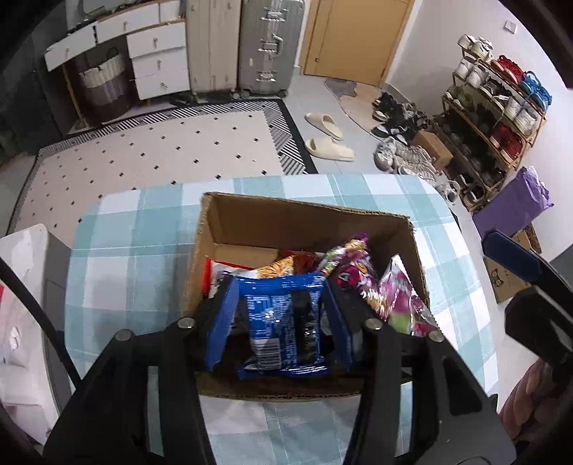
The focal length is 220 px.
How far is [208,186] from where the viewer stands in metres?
0.360

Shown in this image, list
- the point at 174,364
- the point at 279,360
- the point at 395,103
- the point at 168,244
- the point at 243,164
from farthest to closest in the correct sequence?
the point at 395,103, the point at 243,164, the point at 168,244, the point at 279,360, the point at 174,364

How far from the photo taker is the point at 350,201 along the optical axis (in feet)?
1.266

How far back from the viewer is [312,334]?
0.153 metres

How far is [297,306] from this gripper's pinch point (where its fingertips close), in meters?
0.040

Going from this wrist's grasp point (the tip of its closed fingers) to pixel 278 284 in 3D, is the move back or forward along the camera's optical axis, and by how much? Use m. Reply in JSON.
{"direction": "forward", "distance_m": 0.030}

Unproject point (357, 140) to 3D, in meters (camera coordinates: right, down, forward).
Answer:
(0.528, -0.599, 1.418)

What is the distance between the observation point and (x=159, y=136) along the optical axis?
3.850 feet

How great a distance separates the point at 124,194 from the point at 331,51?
2.418 m

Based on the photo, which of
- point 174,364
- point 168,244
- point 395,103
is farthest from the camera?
point 395,103

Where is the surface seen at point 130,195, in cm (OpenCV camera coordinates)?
(-27.5, -5.2, 32.5)

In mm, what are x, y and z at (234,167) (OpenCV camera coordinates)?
(-253, -298, 1092)

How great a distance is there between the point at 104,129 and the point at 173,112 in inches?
24.16

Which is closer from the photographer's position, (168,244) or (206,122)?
(168,244)

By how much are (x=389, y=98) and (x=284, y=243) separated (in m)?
2.282

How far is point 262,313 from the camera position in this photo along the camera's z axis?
0.502ft

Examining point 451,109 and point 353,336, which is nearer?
point 353,336

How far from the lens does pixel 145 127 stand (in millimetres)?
1217

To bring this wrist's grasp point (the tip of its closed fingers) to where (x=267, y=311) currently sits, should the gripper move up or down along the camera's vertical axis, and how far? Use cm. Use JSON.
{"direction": "down", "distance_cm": 2.9}

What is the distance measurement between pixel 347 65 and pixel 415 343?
2.697 meters

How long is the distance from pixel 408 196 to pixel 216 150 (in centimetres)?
103.5

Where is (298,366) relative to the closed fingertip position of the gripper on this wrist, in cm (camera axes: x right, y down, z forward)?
(1.3, 7.9, 2.0)

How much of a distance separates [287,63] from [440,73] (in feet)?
5.355

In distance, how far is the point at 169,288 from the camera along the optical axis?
0.861 feet

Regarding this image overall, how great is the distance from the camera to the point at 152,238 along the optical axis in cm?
29.4

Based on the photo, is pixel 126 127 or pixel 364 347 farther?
pixel 126 127

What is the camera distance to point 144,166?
1.035 meters
